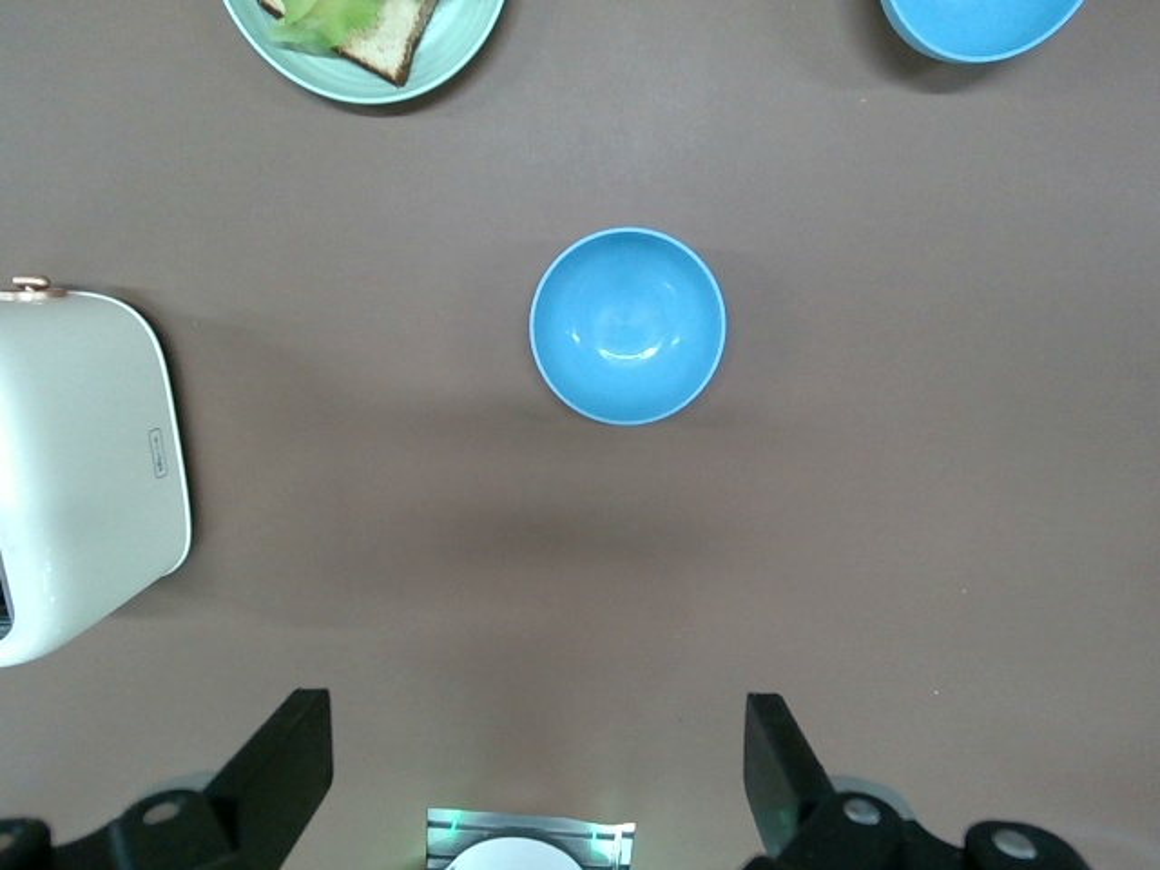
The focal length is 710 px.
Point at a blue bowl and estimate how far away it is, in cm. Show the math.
Pixel: (626, 327)
Edge pixels: (558, 256), (697, 395)
Size in pixels = √((697 − 558)² + (395 − 256)²) = 197 px
True size ≈ 13.6 cm
Distance from the camera = focal length × true size / size in pixels = 710 × 13.6 / 197 = 49.0 cm
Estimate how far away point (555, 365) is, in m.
0.508
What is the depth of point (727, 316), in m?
0.531
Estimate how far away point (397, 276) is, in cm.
52.7
